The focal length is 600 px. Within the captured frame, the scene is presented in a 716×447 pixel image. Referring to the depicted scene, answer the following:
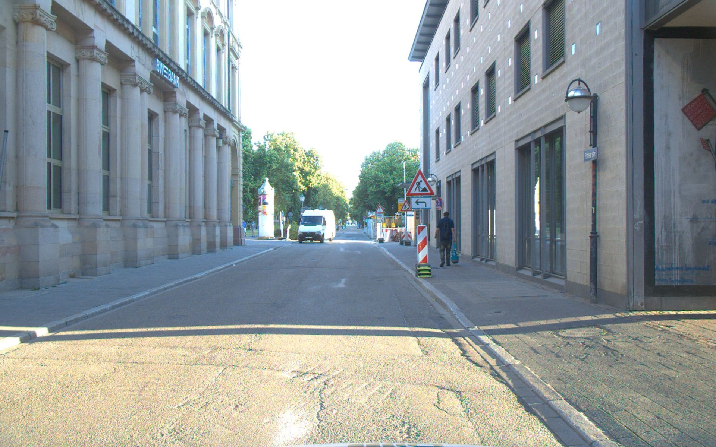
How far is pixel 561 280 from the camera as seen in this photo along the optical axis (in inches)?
506

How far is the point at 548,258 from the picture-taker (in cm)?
1371

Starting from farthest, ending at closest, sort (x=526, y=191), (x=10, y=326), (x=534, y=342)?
(x=526, y=191), (x=10, y=326), (x=534, y=342)

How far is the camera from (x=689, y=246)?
9341 millimetres

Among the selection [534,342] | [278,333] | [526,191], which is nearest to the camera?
[534,342]

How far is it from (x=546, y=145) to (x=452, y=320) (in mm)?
6073

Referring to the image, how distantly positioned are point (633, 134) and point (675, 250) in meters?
1.84

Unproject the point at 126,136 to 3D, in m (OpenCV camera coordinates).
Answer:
(-7.58, -2.54, 19.27)

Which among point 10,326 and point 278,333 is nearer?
point 278,333

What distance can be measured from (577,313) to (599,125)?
3189mm

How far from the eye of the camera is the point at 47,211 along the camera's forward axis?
44.8ft

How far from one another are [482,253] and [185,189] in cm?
1247

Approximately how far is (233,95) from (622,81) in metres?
30.1

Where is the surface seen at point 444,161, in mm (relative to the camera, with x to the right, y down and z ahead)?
(3827, -2626, 28607)

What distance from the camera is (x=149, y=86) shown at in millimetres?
20428

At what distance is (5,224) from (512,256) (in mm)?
12232

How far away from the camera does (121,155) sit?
19271mm

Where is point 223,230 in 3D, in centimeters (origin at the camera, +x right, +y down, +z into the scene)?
(-766, 55, 3292)

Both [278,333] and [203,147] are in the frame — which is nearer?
[278,333]

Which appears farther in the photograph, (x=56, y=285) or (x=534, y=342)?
(x=56, y=285)

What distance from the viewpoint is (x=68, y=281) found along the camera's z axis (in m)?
15.0

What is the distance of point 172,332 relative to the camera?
872cm

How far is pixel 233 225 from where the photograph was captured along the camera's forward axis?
37473 millimetres
